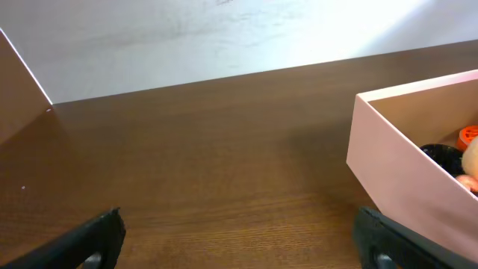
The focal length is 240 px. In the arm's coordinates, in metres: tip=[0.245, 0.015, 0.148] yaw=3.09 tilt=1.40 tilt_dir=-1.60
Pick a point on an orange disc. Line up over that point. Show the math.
Orange disc: at (467, 134)
Where the gripper would land: below the image
Gap right in the image ≈ 0.265 m
Gap up in the image ≈ 0.185 m
Image right, in the arm's axes = (cos(yaw), sin(yaw)) = (cos(3.09), sin(3.09)) = (-0.999, 0.052)
Image up, in the arm's axes = (-sin(yaw), cos(yaw)) = (-0.052, -0.999)
Move = gap right · image right + gap up · image up = 0.265 · (-0.999, 0.052) + 0.185 · (-0.052, -0.999) = (-0.274, -0.171) m
Goal = tip + move = (0.245, 0.015) + (-0.274, -0.171) = (-0.029, -0.156) m
Length of the move = √((-0.274)² + (-0.171)²) = 0.323 m
Already lined up (within 0.02 m)? 0.323 ≥ 0.02, so no
